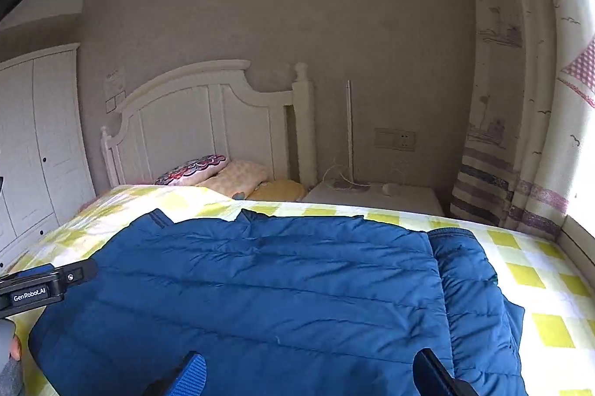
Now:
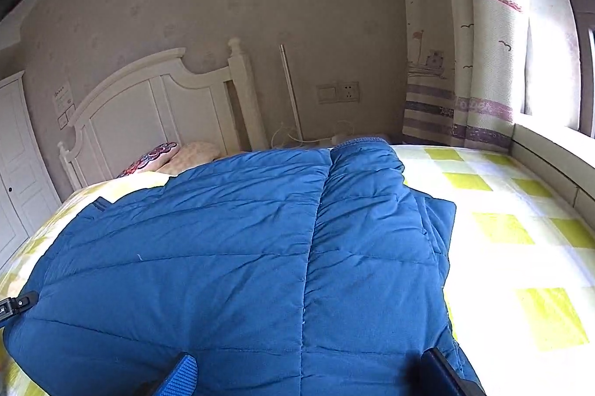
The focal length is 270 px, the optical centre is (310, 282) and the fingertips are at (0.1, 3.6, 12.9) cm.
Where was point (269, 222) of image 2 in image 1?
[417, 335]
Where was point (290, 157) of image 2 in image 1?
[395, 238]
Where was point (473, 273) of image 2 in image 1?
[532, 376]
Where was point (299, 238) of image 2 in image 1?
[443, 352]
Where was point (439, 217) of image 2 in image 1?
[515, 324]
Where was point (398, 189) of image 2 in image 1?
[502, 308]
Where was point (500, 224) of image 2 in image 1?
[550, 326]
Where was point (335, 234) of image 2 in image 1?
[470, 354]
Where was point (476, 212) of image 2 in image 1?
[534, 313]
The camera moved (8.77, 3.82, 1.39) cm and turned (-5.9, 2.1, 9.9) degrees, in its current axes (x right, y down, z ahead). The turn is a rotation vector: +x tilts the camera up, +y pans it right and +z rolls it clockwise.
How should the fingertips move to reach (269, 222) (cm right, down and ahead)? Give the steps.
In image 1: (417, 335)
Lens distortion: small
With the camera's turn undone = (417, 335) rotated by (5.9, -2.1, -9.9) degrees = (410, 288)
Disparity in x = 410 - 269 = 141 px
Pixels from centre = 410 - 310 = 100 px
Depth = (focal length * move right - pixels from centre * move ahead) / disparity = (270 * 8.77 - 100 * 1.39) / 141 = (2367.9 - 139) / 141 = 2228.9 / 141 = 15.8 cm
Right of the camera = (x - centre x) * depth / focal length = (269 - 310) * 15.8 / 270 = -2.4 cm
Down from the camera = (y - centre y) * depth / focal length = (222 - 282) * 15.8 / 270 = -3.5 cm
From the fingertips = (right, down, depth) - fingertips = (-2.4, -3.5, 15.8) - (0.1, 3.6, 12.9) = (-2.5, -7.1, 2.9) cm
Between the fingers? no
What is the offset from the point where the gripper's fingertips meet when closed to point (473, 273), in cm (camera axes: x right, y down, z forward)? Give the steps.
In image 1: (532, 376)
Lens distortion: too large to triangulate
Estimated depth ≈ 17.4 cm
Right of the camera ≈ 12.1 cm
Down from the camera ≈ -0.6 cm
From the fingertips = (right, down, depth) - fingertips = (12.1, -0.6, 17.4) - (0.1, 3.6, 12.9) = (12.0, -4.2, 4.5) cm
Between the fingers? no
